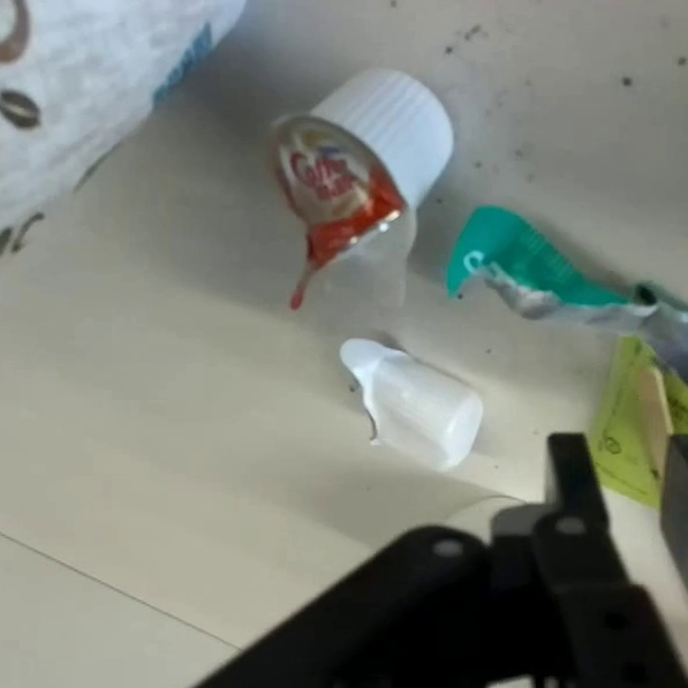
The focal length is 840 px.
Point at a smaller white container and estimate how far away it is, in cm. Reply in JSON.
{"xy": [423, 407], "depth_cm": 23.7}
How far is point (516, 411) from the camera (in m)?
0.25
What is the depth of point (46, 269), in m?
0.31
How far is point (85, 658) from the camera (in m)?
0.55
